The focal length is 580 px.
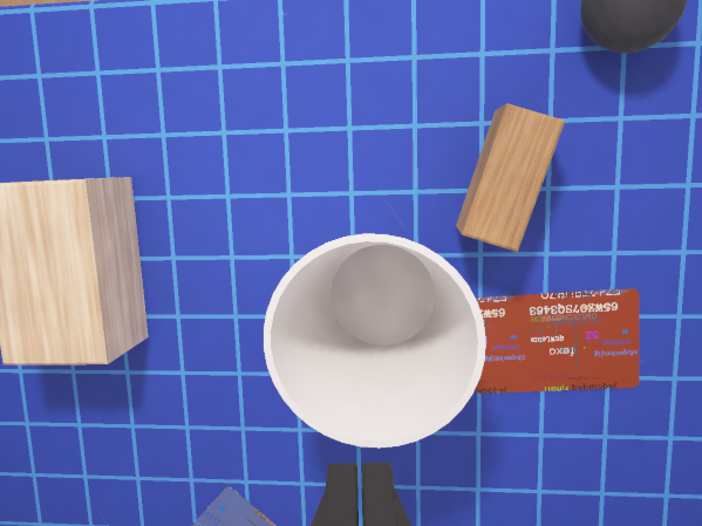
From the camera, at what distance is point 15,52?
12.31 inches

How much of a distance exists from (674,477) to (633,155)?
176 mm

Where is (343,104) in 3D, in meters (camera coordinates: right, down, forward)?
(-0.004, -0.082, 0.300)

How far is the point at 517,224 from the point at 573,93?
80 millimetres

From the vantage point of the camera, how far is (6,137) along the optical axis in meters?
0.32

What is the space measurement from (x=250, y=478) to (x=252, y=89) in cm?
22.2

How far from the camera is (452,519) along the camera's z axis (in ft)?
1.10

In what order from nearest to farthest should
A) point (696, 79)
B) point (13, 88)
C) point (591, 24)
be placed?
1. point (591, 24)
2. point (696, 79)
3. point (13, 88)

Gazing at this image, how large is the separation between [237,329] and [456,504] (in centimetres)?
16.0

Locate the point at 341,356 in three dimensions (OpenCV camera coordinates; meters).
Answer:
(-0.005, 0.047, 0.292)

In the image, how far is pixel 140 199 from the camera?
1.049 feet

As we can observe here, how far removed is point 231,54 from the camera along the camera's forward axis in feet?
0.99

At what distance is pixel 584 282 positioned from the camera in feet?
0.99

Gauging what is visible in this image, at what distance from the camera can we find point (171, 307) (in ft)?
1.08

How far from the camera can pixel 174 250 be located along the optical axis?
323 mm

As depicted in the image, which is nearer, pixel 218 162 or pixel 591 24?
pixel 591 24

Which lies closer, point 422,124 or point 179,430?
point 422,124
